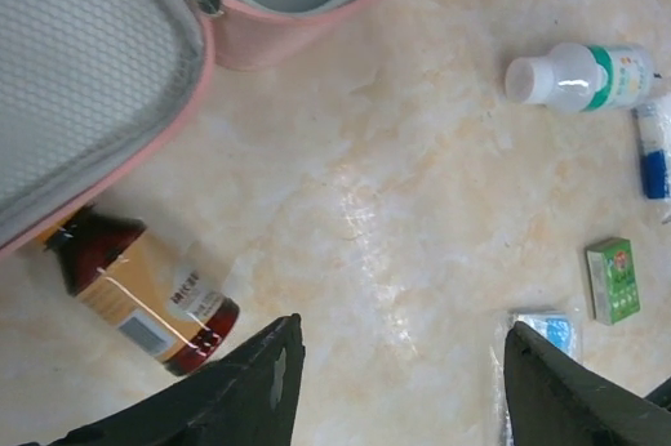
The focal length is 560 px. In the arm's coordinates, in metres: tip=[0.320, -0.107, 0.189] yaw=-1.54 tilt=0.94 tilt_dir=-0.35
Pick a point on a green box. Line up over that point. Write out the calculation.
Green box: pixel (612, 270)
Spot straight below the gripper: (255, 292)
Offset right in the picture: about 0.256 m
Offset up in the picture: about 0.009 m
Picture right, in the arm's axes = (cos(yaw), sin(yaw)) = (cos(-1.54), sin(-1.54)) = (0.031, -1.000)
Picture up, in the arm's axes = (-sin(yaw), cos(yaw)) = (1.000, 0.031)
Move = offset right * picture right + offset up * picture up = 0.256 * (0.031, -1.000) + 0.009 * (1.000, 0.031) = (0.017, -0.256) m
Goal = tip + move = (0.320, -0.107) + (0.017, -0.256) = (0.337, -0.363) m
Length of the move = sqrt(0.017^2 + (-0.256)^2) = 0.257 m
Lined up before the move (within 0.02 m)? 0.257 >= 0.02, so no
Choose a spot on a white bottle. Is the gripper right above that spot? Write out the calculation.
White bottle: pixel (585, 77)
Spot straight below the gripper: (255, 292)
Offset right in the picture: about 0.197 m
Offset up in the picture: about 0.133 m
Picture right, in the arm's axes = (cos(yaw), sin(yaw)) = (cos(-1.54), sin(-1.54)) = (0.031, -1.000)
Picture up, in the arm's axes = (-sin(yaw), cos(yaw)) = (1.000, 0.031)
Move = offset right * picture right + offset up * picture up = 0.197 * (0.031, -1.000) + 0.133 * (1.000, 0.031) = (0.139, -0.193) m
Goal = tip + move = (0.320, -0.107) + (0.139, -0.193) = (0.459, -0.300) m
Length of the move = sqrt(0.139^2 + (-0.193)^2) = 0.238 m
Lined up (within 0.02 m)? 0.238 >= 0.02, so no
